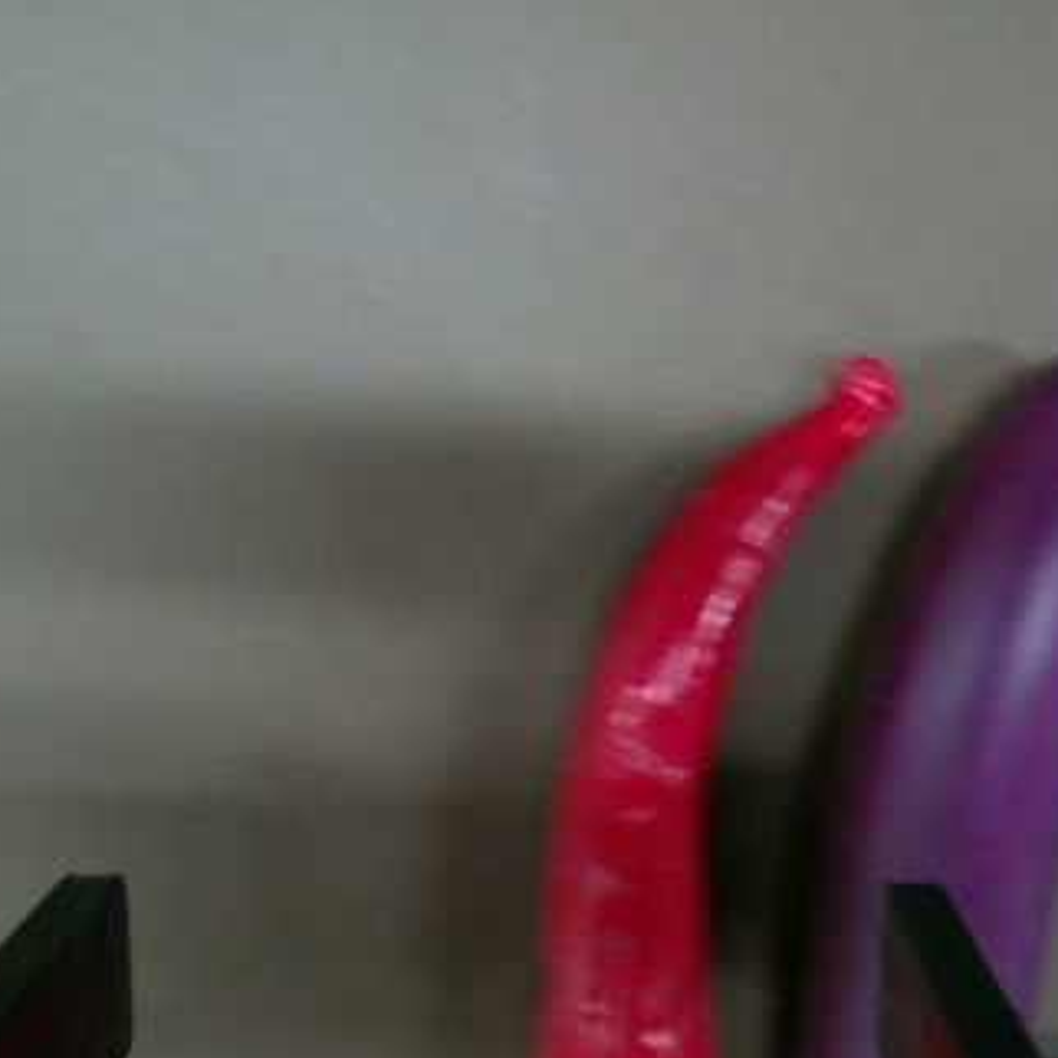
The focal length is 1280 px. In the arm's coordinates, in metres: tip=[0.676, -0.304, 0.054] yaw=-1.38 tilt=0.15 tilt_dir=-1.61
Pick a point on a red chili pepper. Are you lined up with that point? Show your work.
Red chili pepper: pixel (625, 1043)
Going straight down, the gripper lands at: (478, 728)
Error right in the image ≈ 0.022 m
Error up in the image ≈ -0.050 m
Image right, in the arm's axes = (cos(yaw), sin(yaw)) = (cos(-1.38), sin(-1.38)) = (0.190, -0.982)
Image up, in the arm's axes = (-sin(yaw), cos(yaw)) = (0.982, 0.190)
Move = error right × image right + error up × image up = 0.022 × (0.190, -0.982) + (-0.050) × (0.982, 0.190) = (-0.045, -0.031) m
Goal = tip + move = (0.676, -0.304) + (-0.045, -0.031) = (0.631, -0.335) m
Length of the move = √((-0.045)² + (-0.031)²) = 0.055 m
Lined up (within 0.02 m)? 0.055 ≥ 0.02, so no
